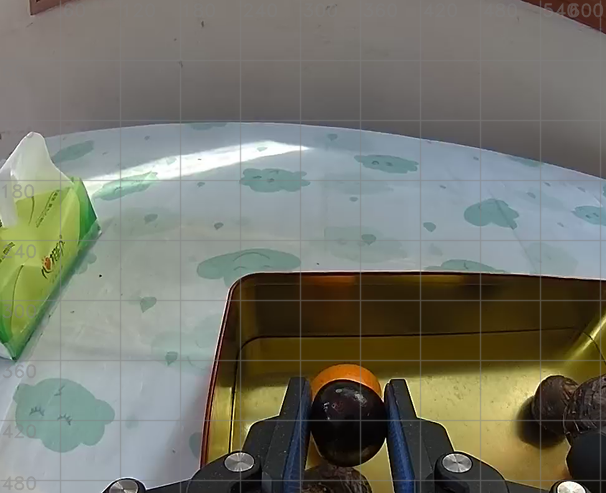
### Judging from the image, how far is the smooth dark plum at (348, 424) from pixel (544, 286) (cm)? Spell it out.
fifteen centimetres

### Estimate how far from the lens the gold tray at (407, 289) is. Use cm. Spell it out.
nineteen centimetres

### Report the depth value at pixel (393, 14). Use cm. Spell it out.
forty-six centimetres

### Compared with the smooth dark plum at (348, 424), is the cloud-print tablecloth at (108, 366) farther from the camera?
yes

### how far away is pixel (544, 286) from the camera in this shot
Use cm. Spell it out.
eighteen centimetres

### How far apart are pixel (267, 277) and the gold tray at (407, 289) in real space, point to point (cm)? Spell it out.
seven centimetres

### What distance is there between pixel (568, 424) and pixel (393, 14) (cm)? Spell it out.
fifty-four centimetres

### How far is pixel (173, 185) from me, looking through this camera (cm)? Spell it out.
thirty-five centimetres

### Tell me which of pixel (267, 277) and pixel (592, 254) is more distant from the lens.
pixel (592, 254)

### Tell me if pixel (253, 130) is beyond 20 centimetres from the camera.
yes

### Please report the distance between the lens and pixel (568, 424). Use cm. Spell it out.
nine centimetres

